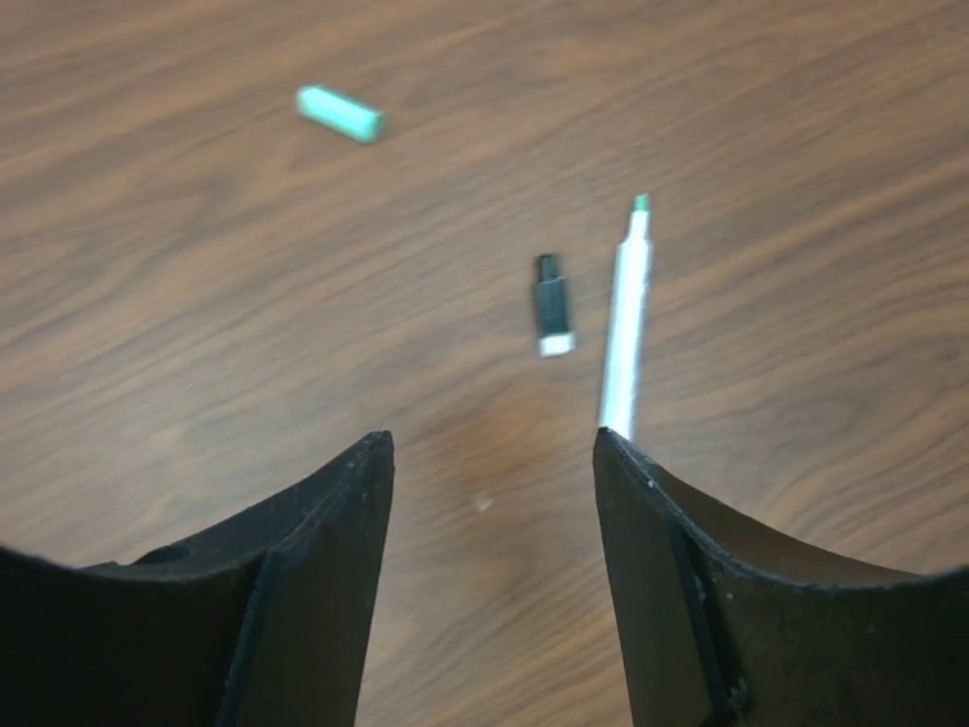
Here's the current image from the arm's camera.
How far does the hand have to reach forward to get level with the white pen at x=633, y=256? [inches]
4.4 inches
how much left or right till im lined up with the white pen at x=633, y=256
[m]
right 0.057 metres
